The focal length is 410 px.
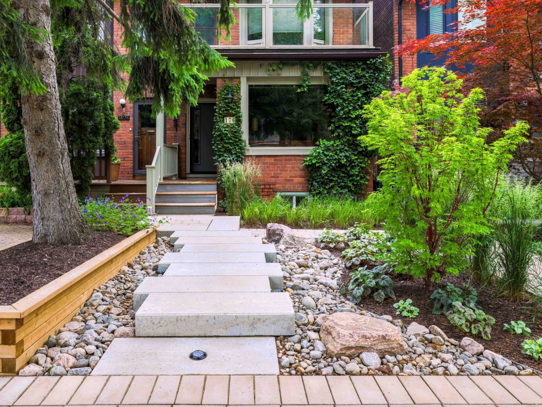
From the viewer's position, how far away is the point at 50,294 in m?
2.71

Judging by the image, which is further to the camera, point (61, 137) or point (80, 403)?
point (61, 137)

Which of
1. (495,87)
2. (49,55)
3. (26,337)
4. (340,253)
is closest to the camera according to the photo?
(26,337)

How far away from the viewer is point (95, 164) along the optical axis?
8.02 meters

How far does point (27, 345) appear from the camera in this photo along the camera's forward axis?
2458 millimetres

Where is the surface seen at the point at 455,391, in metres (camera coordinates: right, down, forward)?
(0.98, 1.00, 2.16)

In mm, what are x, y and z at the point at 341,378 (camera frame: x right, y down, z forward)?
(397, 982, 2300)

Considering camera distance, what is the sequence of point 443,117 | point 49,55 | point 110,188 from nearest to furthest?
point 443,117 < point 49,55 < point 110,188

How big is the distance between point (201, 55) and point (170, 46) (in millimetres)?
372

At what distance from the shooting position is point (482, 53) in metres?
6.74

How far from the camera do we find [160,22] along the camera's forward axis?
443cm

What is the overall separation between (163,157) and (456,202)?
7.78m

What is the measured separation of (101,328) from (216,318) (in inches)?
33.8

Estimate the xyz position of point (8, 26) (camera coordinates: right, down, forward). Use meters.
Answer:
(-2.09, -1.42, 3.33)

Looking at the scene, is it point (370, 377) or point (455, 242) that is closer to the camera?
point (370, 377)

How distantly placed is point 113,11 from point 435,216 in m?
4.75

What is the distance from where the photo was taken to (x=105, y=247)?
445 cm

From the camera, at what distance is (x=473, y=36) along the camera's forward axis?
6.80 meters

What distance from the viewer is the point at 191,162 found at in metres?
11.7

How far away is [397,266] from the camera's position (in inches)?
132

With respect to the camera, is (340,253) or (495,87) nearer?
(340,253)

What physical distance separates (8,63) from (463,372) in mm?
3892

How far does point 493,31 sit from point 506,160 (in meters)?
4.61
